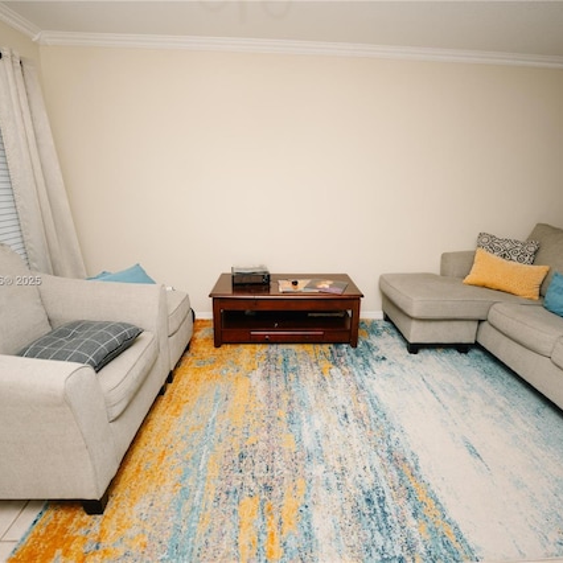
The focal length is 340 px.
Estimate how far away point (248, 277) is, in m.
2.709
